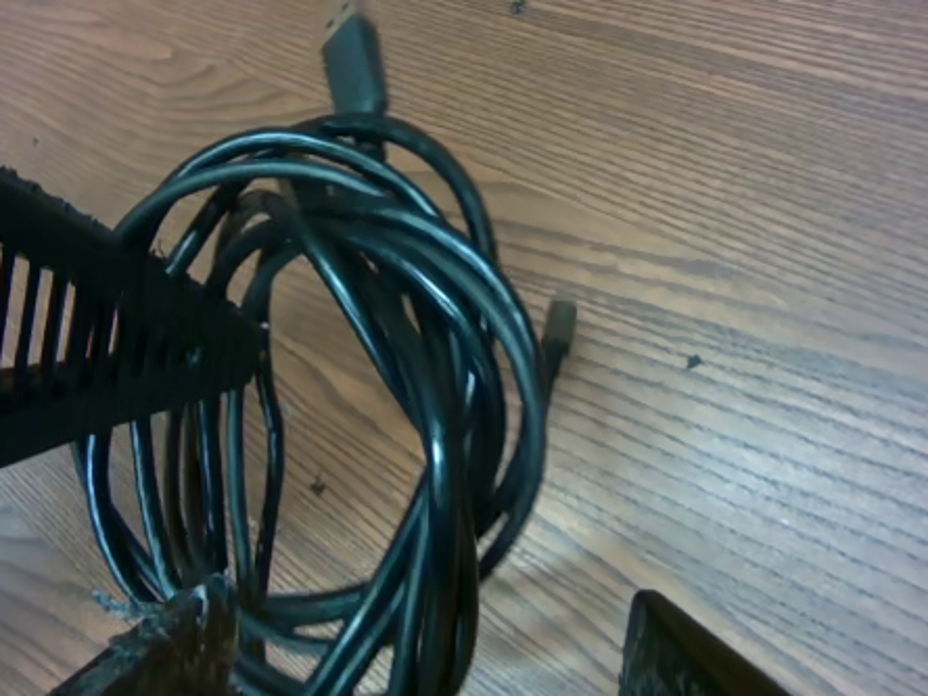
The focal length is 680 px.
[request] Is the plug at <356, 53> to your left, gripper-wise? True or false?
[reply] True
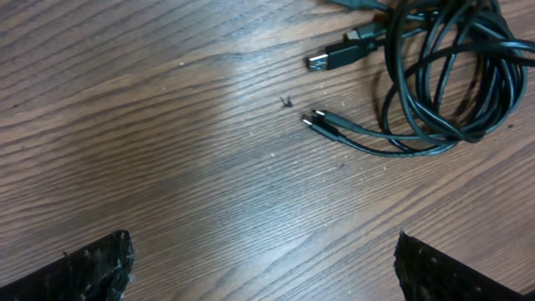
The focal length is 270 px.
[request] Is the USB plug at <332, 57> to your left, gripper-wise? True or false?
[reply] False
